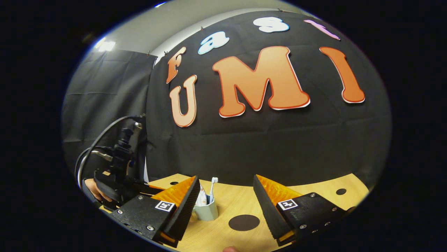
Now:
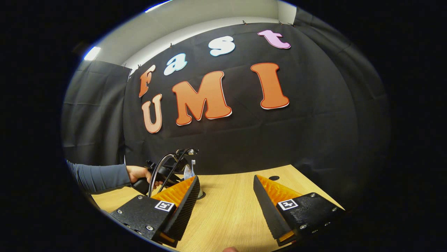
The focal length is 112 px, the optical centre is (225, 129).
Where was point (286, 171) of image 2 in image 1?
[350, 182]
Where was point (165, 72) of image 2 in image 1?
[200, 52]
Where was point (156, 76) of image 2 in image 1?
[187, 58]
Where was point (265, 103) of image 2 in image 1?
[346, 94]
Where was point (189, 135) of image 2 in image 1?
[240, 133]
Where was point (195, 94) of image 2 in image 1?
[250, 72]
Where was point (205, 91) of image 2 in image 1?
[267, 69]
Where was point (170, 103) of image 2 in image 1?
[209, 86]
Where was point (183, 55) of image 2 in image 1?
[221, 33]
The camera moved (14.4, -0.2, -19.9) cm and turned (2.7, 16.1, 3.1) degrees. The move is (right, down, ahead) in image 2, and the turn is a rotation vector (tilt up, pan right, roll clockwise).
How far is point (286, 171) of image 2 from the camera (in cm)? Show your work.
Same point in image 1: (350, 182)
Lens distortion: too large to triangulate
Estimated depth ≈ 45.4 cm
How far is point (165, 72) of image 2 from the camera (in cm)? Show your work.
Same point in image 1: (200, 52)
Lens distortion: too large to triangulate
Estimated depth ≈ 67.2 cm
